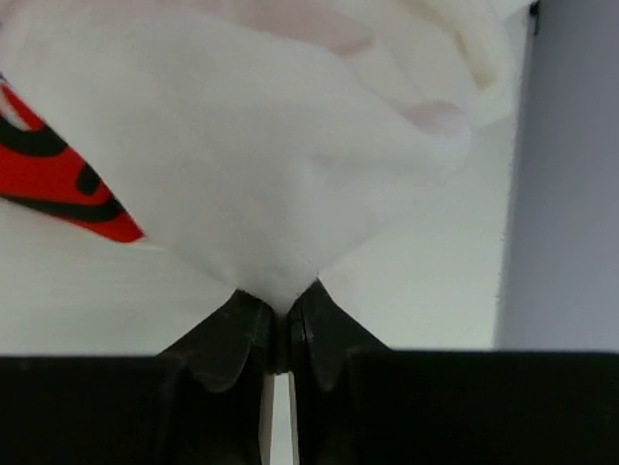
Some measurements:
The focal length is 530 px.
How far are the spot at pixel 59,77 and the grey side wall near 618,147 from each other? Reply in plain English. -> It comes to 29.6 centimeters.
Check whether the distance from the camera to the grey side wall near 618,147 is below 10 centimeters. (yes/no) -> No
depth check: the spot at pixel 33,111 beyond the spot at pixel 364,20? (yes/no) -> No
What's the distance from my viewpoint to the spot at pixel 557,343? Reply in plain English. -> Close to 33.2 centimeters.
